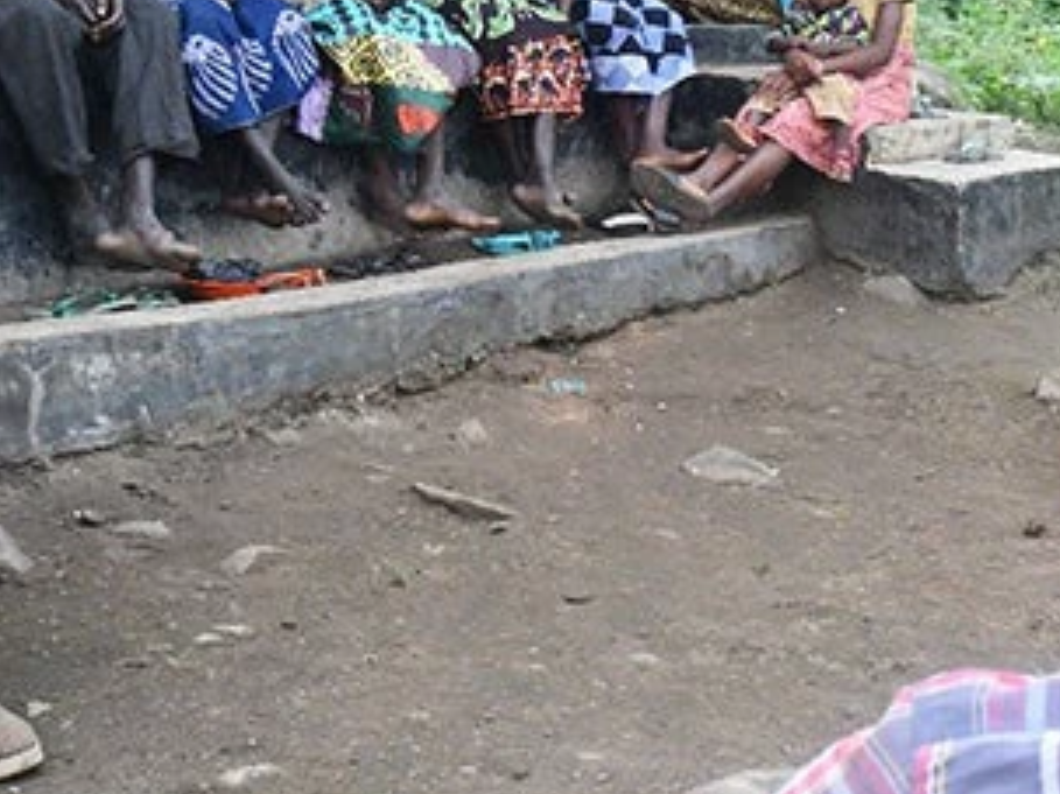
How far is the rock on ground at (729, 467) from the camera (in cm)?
552.0
